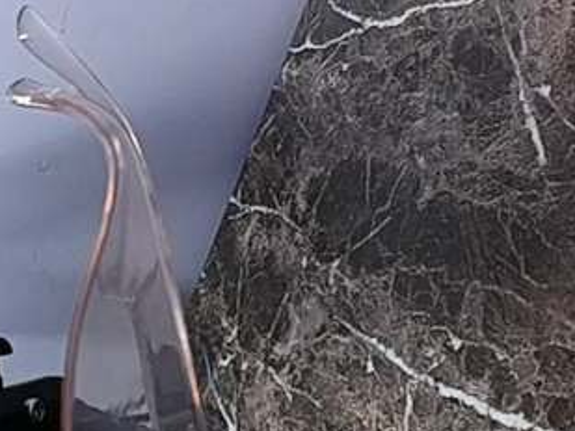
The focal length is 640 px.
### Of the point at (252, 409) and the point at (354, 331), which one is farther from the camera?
the point at (252, 409)

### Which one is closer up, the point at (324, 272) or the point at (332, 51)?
the point at (324, 272)

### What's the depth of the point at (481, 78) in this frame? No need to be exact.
363 millimetres

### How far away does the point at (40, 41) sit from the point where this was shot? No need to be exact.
575 millimetres

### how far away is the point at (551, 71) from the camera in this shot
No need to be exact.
314 millimetres

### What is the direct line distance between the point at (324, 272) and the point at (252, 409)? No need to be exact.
124 millimetres

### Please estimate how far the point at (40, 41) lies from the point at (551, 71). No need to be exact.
468 millimetres

